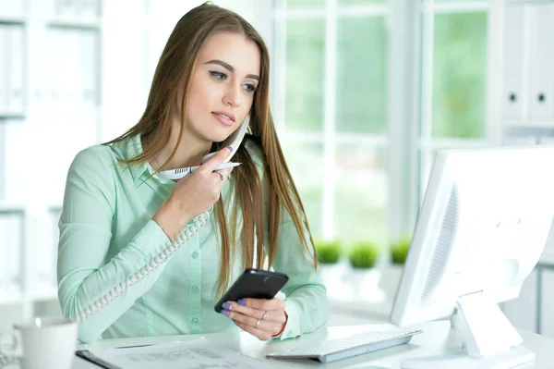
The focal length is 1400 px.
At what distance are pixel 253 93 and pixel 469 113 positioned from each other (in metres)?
2.69

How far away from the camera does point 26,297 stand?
231 inches

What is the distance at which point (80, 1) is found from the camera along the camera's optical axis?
239 inches

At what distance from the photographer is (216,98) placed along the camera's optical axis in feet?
10.6

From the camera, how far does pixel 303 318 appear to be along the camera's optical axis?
306 cm

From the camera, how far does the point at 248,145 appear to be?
360 cm

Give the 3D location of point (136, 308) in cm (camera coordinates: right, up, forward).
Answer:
(-33, -29, 326)

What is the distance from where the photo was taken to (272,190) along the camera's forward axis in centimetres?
350

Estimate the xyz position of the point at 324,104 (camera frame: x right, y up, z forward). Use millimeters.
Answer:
(224, 379, 6618)

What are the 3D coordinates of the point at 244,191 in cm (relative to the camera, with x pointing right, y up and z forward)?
(-8, -2, 347)

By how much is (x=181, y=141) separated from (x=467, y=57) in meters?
2.80

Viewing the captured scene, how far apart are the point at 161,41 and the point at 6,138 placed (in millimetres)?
1072

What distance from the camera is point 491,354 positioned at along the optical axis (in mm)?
2614

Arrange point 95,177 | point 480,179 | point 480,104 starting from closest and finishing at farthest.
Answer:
point 480,179 < point 95,177 < point 480,104

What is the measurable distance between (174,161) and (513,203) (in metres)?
1.10

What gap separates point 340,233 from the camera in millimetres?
6671

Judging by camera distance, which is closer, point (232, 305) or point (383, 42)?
point (232, 305)

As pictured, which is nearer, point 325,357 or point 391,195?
point 325,357

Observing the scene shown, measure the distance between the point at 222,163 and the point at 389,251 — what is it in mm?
3107

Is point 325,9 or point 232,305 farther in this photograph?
point 325,9

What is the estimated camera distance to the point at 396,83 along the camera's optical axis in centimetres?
625

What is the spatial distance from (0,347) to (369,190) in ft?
14.6

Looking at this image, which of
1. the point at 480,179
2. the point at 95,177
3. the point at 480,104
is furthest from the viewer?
the point at 480,104
